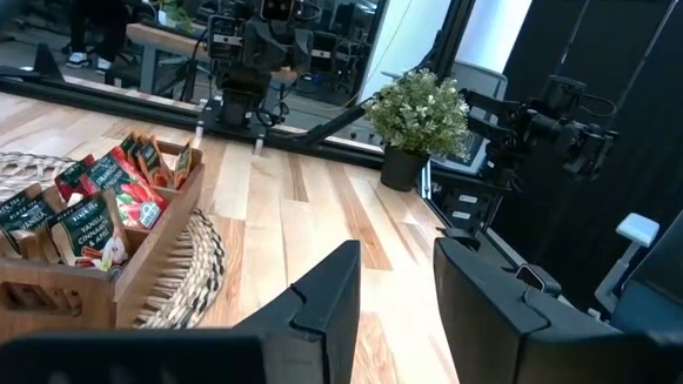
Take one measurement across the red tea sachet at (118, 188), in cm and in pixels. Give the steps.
Physical size ≈ 6.7 cm
Endpoints: (96, 161), (151, 226)
Apparent size = √((151 − 96)² + (226 − 161)²) = 85 px
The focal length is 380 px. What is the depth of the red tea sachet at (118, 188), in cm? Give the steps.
Depth = focal length × physical size / apparent size = 380 × 6.7 / 85 = 30.0 cm
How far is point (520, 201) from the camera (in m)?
2.837
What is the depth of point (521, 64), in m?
2.865
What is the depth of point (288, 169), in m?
0.652
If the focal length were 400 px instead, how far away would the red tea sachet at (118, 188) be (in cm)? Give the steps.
Depth = focal length × physical size / apparent size = 400 × 6.7 / 85 = 31.5 cm
